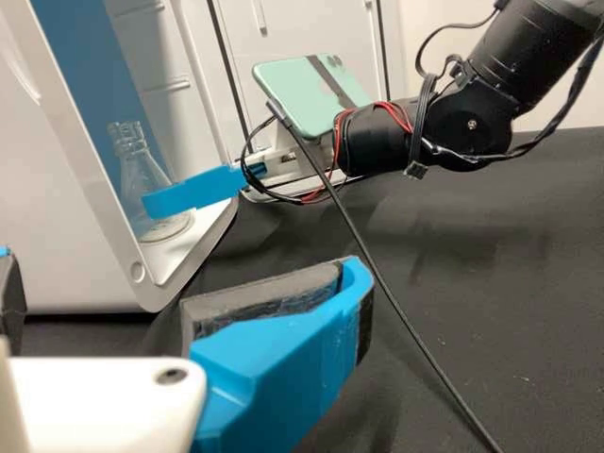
pixel (115, 242) z distance from camera	14.5 inches
straight-line distance pixel (90, 285) to pixel (47, 254)	1.8 inches
pixel (79, 27) to pixel (115, 242) dist	10.2 inches
